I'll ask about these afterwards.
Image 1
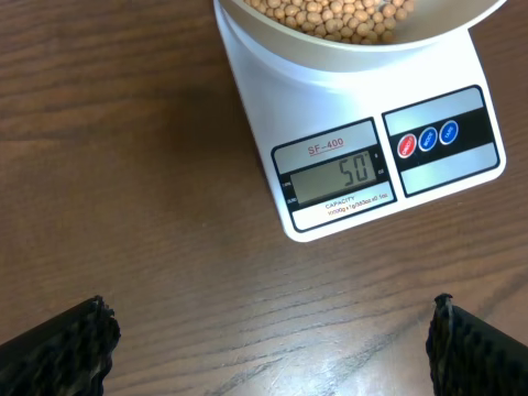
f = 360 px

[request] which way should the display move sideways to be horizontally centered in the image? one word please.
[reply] left
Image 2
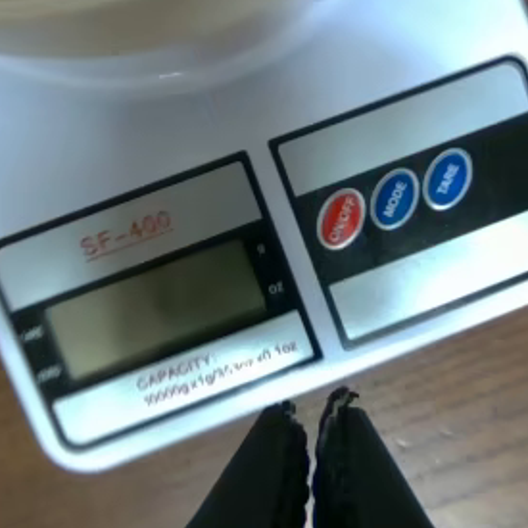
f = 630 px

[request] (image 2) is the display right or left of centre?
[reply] left
